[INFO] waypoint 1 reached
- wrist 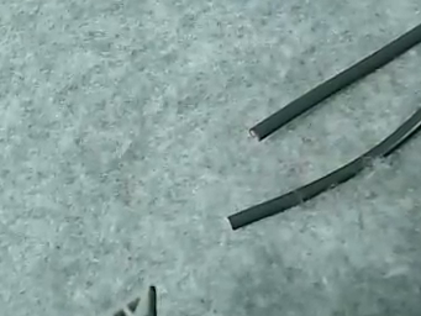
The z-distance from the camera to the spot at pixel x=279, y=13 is 8.7 in.
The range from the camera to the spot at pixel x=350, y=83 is 7.7 in.
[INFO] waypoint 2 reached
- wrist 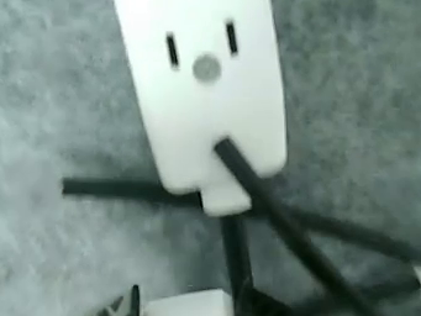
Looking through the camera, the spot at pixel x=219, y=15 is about 4.4 in away.
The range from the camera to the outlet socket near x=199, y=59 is 4.4 in.
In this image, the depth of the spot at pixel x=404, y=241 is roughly 5.8 in.
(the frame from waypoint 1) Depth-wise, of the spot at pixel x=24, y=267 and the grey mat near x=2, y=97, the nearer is the spot at pixel x=24, y=267.
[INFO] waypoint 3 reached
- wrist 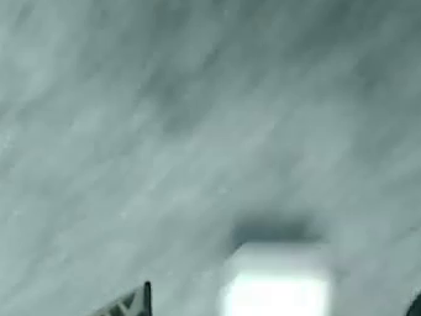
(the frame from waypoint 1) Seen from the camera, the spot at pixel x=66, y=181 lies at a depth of 8.2 in.
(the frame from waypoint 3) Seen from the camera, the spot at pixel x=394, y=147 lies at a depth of 6.9 in.
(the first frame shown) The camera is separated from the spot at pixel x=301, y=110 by 7.6 in.
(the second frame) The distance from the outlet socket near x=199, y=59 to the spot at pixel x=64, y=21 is 1.6 in.
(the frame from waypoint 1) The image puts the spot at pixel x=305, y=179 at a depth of 7.2 in.
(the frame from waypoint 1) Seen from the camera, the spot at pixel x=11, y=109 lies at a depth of 9.2 in.
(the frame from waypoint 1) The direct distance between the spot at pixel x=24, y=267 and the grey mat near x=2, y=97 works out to 3.1 in.
